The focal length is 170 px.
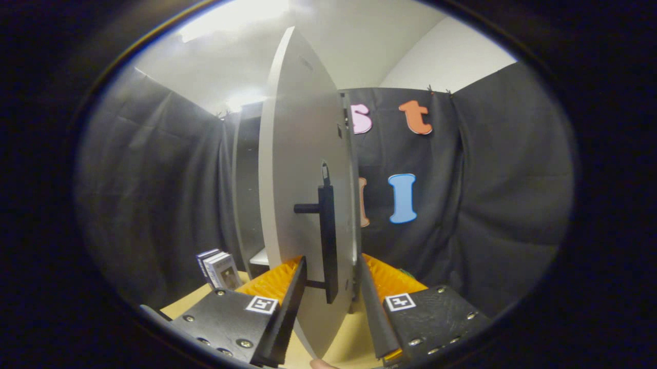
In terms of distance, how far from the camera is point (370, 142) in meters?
0.972

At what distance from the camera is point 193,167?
2.719ft

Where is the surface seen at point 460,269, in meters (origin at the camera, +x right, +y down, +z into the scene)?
(0.859, 0.603, 0.762)

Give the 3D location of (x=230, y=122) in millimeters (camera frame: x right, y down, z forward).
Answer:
(-829, -647, 1083)

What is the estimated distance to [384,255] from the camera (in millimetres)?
973

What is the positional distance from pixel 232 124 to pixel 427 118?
1.428m

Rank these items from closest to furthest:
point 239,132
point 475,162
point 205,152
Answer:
point 239,132 < point 475,162 < point 205,152

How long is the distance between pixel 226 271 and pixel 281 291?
31.45 inches

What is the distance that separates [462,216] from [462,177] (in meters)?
0.280

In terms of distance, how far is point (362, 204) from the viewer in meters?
1.001

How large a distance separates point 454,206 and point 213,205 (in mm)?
1594

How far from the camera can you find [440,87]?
3.019 ft

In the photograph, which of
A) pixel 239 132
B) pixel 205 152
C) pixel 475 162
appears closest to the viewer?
pixel 239 132

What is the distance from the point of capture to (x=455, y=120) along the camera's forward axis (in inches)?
31.63

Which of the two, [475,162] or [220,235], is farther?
[220,235]

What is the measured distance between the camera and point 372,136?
96.7cm

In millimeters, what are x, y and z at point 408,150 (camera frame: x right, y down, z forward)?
(459, -278, 911)

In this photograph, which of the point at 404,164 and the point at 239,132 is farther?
the point at 404,164

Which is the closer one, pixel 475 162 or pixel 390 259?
pixel 475 162

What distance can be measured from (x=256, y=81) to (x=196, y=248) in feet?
7.449

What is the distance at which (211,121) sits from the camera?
3.179ft

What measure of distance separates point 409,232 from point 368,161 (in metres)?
0.558

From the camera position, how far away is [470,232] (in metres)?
0.733
